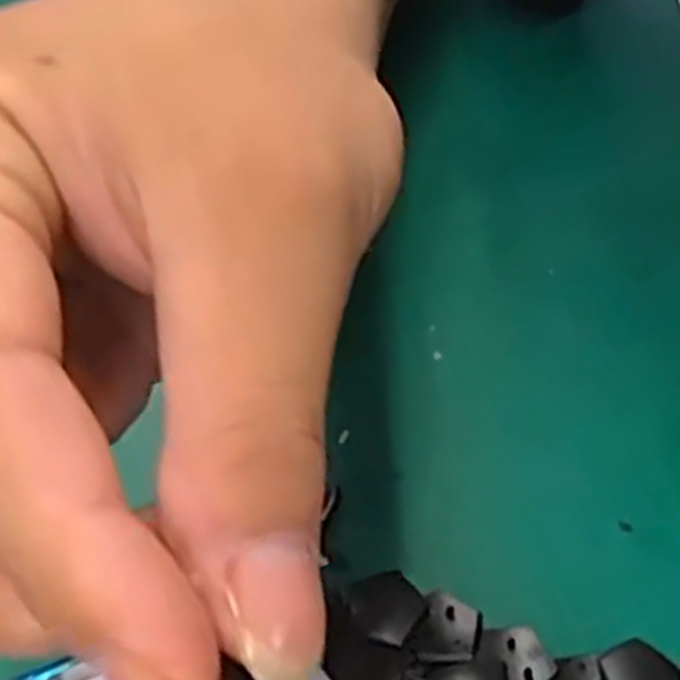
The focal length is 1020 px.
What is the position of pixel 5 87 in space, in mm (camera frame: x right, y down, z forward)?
(-42, -32, 128)

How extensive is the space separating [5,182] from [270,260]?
0.033m

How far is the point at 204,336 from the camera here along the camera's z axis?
127 millimetres

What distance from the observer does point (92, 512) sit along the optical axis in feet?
0.364

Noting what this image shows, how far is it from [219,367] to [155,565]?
0.026 metres

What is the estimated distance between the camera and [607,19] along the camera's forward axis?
0.384 m

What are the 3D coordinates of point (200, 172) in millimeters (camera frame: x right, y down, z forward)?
(-18, -22, 131)

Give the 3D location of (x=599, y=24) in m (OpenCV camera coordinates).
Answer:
(0.099, -0.121, 0.383)

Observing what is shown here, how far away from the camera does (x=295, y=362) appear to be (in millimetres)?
128

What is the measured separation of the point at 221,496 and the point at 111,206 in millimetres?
42

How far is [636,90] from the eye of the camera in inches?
14.31

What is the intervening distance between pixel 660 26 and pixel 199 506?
321 mm

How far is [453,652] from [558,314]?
0.107 metres

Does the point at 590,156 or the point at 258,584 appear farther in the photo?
the point at 590,156

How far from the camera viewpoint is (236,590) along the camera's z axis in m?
0.120

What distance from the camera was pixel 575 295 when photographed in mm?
308

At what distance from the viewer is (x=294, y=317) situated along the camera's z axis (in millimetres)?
129

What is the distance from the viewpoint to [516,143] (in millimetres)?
346

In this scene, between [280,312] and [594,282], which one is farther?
[594,282]

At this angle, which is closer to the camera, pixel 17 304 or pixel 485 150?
pixel 17 304

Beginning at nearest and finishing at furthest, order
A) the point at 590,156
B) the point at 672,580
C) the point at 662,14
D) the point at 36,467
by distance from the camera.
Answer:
the point at 36,467 < the point at 672,580 < the point at 590,156 < the point at 662,14

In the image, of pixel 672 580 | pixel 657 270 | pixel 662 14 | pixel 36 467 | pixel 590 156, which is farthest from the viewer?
pixel 662 14
